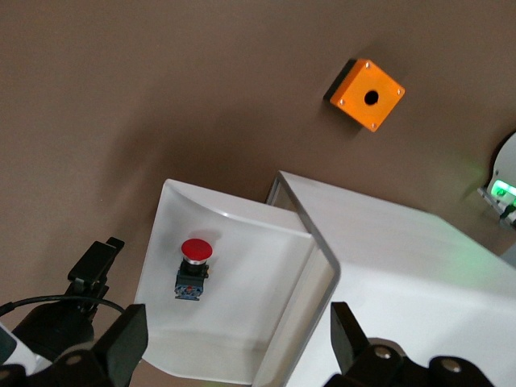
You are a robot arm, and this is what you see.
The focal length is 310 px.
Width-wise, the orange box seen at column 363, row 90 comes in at 10 centimetres.
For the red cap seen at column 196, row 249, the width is 4 centimetres.
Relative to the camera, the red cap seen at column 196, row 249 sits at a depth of 40 centimetres.
